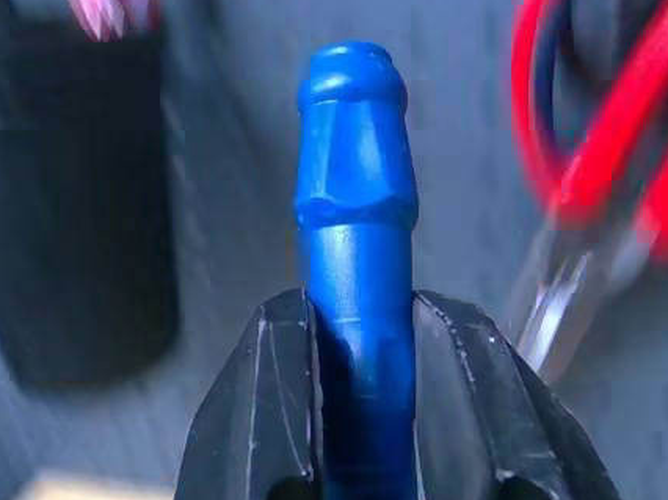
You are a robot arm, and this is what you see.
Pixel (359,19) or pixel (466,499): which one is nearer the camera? Pixel (466,499)
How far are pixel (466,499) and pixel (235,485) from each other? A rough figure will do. 26 mm
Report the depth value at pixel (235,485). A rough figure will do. 62 mm
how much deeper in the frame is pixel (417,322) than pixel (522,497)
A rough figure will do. 35 mm
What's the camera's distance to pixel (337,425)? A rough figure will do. 93 mm
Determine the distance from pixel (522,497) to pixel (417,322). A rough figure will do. 38 mm
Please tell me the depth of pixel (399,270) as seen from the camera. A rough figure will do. 97 mm
